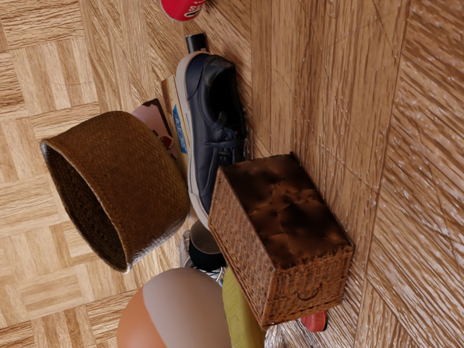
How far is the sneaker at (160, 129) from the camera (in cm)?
137.0
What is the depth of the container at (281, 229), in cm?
77.1
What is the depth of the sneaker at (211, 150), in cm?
95.1
